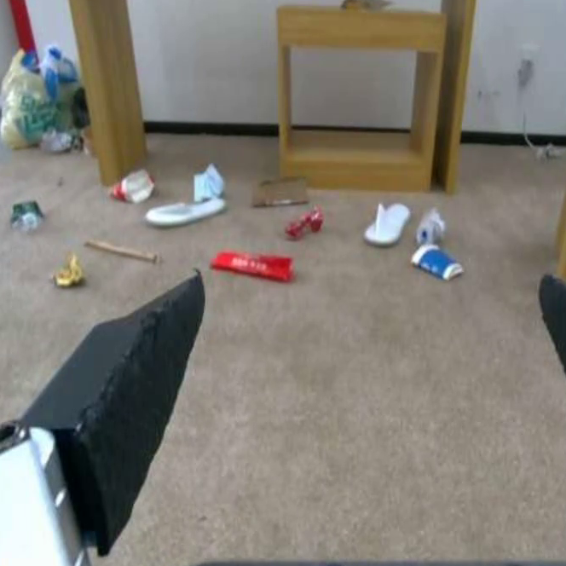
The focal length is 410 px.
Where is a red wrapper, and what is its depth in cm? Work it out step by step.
Location: (261, 265)
Opposite edges: (213, 260), (292, 270)
Span in pixels = √((292 − 213)² + (270 − 260)²) = 80 px
Actual span ≈ 22.4 cm
Depth = focal length × actual span / span in pixels = 410 × 22.4 / 80 = 114.8 cm
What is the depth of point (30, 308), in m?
0.96
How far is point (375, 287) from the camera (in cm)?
108.2
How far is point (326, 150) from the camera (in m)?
1.65
